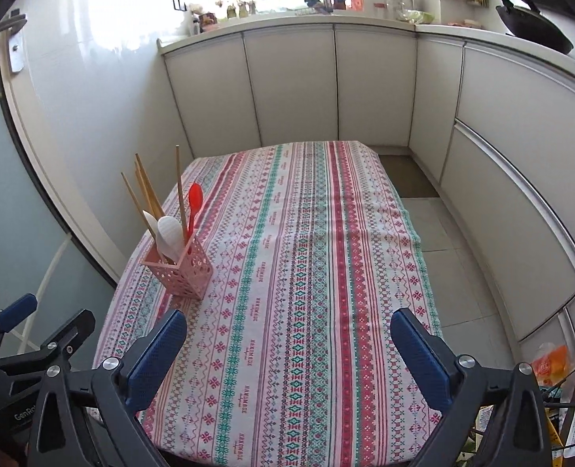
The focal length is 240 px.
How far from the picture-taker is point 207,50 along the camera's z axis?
84.1 cm

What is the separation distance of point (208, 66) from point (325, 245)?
1035 millimetres

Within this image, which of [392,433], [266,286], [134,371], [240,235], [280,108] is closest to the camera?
[134,371]

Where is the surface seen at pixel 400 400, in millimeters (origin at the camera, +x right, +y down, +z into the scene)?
(150, 222, 241)

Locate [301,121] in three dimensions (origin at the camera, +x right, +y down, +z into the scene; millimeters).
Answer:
(68, -560, 1128)

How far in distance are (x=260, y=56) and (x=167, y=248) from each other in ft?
3.259

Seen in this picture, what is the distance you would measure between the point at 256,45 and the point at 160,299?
3.503ft

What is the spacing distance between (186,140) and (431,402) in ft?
4.594

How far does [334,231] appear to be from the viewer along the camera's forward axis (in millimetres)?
456

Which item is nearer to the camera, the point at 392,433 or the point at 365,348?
the point at 392,433

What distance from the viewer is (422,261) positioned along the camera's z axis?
39.0cm

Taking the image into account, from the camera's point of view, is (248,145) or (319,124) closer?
(319,124)

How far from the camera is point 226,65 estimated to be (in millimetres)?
909

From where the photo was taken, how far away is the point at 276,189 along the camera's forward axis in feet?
1.933

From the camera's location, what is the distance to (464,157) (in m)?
0.683

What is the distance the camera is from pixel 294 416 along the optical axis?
249mm

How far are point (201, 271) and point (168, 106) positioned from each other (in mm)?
992

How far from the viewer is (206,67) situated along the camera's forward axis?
90.8cm

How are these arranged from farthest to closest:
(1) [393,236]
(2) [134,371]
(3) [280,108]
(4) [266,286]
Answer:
(3) [280,108]
(1) [393,236]
(4) [266,286]
(2) [134,371]

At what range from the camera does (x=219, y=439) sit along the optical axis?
226 millimetres

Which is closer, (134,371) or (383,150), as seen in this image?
(134,371)

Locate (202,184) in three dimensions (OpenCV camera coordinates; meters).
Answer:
(-0.239, -0.138, 0.648)

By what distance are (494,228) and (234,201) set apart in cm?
78.7
